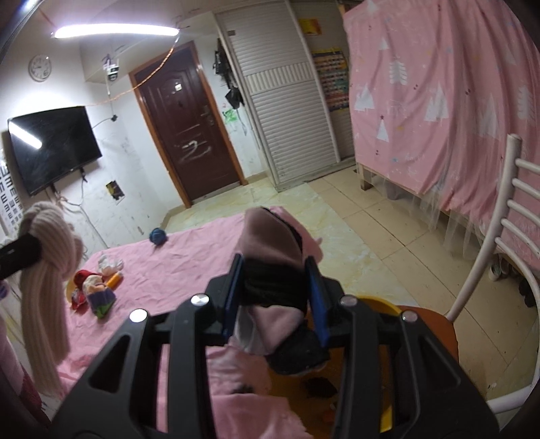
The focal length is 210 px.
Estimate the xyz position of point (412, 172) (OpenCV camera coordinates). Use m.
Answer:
(0.830, -0.244, 1.027)

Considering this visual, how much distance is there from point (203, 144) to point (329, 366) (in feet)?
8.470

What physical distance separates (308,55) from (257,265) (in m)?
2.177

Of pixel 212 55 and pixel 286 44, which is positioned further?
pixel 212 55

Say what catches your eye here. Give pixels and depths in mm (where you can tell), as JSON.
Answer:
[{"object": "yellow bin", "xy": [381, 301], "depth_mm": 251}, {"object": "rolled pink-and-black cloth", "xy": [270, 257], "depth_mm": 104}, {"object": "white chair", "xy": [498, 214]}]

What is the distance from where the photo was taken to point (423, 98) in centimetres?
78.1

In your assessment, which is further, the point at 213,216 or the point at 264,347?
the point at 213,216

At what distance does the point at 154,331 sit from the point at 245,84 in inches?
78.66

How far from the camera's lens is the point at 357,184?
1.830m

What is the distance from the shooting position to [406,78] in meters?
0.819

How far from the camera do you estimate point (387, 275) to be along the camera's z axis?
94.6cm

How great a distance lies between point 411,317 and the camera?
6.1 cm

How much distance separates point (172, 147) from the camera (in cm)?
232.7

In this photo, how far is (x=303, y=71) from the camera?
166.1 cm

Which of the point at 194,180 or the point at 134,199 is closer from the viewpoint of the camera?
the point at 134,199

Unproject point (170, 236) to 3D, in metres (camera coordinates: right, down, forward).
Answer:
(-0.205, 0.046, 0.376)

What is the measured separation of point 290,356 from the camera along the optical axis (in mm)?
74

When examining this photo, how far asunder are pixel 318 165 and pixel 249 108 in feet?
3.027
